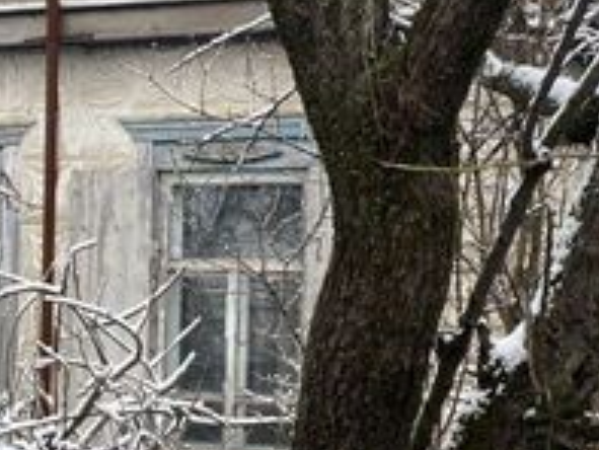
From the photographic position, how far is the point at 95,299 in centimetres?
1173

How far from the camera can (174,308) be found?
1181 cm

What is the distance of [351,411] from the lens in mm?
3953

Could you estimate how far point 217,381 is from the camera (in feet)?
38.4

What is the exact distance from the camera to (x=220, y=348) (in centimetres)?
1173

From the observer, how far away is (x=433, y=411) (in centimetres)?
418

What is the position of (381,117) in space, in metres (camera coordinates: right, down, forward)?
(0.16, -0.21, 3.92)

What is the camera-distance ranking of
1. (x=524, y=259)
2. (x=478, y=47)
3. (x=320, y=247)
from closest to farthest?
(x=478, y=47)
(x=524, y=259)
(x=320, y=247)

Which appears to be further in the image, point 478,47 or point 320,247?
point 320,247

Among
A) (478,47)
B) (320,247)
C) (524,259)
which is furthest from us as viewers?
(320,247)

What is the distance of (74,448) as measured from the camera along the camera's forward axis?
611cm

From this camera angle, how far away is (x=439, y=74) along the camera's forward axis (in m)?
3.87

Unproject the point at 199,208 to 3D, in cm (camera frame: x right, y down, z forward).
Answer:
(-59, -10, 1169)

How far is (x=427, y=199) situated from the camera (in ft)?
12.8

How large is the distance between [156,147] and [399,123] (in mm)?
7961

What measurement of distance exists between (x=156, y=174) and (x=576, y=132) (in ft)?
23.8

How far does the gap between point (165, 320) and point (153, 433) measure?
212 inches

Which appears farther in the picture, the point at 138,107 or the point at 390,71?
the point at 138,107

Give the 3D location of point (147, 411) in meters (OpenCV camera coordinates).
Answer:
(-0.49, 0.60, 6.45)

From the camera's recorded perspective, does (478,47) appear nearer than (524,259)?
Yes

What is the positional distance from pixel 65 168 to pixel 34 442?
19.8 feet

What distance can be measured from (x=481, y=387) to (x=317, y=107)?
0.71 metres

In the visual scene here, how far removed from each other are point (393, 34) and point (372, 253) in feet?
1.57
